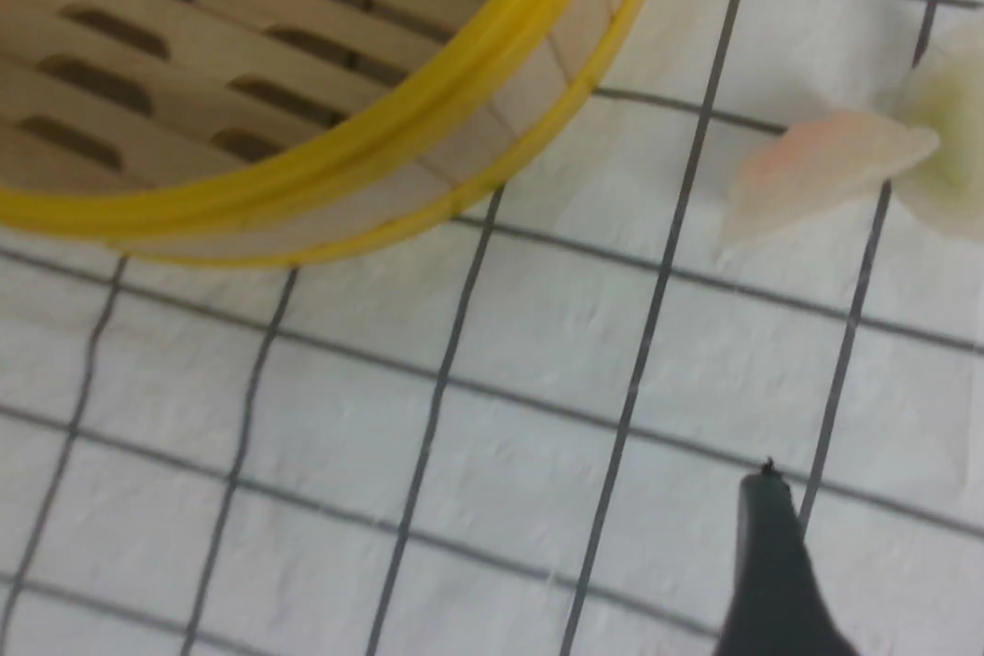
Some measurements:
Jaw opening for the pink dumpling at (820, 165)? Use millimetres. 22 millimetres
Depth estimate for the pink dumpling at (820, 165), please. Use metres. 0.197 metres
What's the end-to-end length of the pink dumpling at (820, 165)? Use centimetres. 4.6 centimetres
